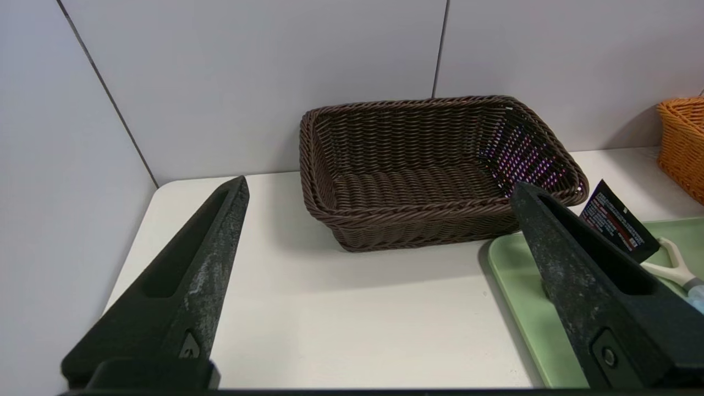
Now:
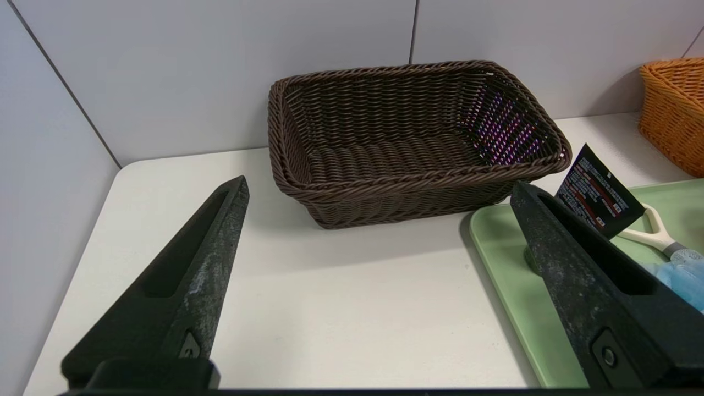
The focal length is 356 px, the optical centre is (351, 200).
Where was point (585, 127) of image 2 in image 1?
[603, 161]
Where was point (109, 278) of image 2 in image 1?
hidden
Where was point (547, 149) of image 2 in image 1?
[565, 182]
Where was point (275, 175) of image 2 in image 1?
[306, 200]
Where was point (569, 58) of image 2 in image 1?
[586, 94]
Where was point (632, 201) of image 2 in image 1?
[647, 236]
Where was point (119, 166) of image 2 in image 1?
[156, 185]
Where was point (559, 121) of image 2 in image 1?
[576, 154]
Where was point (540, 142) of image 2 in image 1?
[558, 175]
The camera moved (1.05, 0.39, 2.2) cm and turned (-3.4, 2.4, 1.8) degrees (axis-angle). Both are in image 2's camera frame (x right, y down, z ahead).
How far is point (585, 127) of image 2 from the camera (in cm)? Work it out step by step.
In image 1: (603, 161)
Lens distortion: small
With the camera's turn undone = (603, 161) rotated by (3.4, -2.4, -1.8) degrees = (582, 133)
Parallax in y = 133 − 127 = 6 px, too small to triangulate
Depth by eye ≈ 53.6 cm
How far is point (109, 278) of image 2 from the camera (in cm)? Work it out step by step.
In image 1: hidden, so can't triangulate
Depth by eye ≈ 36.8 cm
